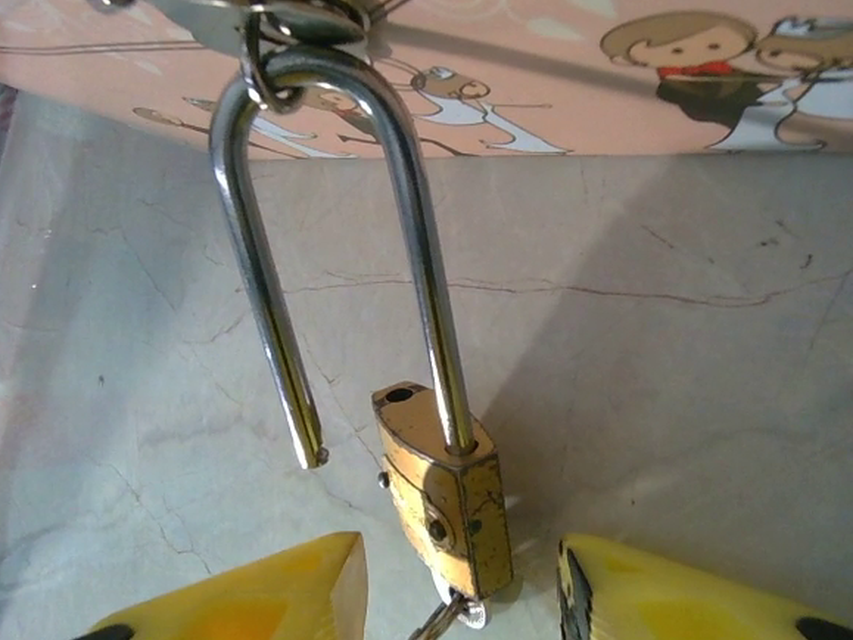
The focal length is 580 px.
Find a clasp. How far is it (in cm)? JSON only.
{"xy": [305, 18], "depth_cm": 6.3}
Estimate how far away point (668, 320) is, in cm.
8.9
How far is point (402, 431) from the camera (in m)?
0.096
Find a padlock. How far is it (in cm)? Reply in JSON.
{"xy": [444, 499], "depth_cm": 9.1}
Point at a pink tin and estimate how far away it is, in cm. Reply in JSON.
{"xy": [576, 77], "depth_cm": 7.1}
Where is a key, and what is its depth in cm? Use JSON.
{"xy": [435, 630], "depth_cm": 10.7}
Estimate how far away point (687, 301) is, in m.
0.087
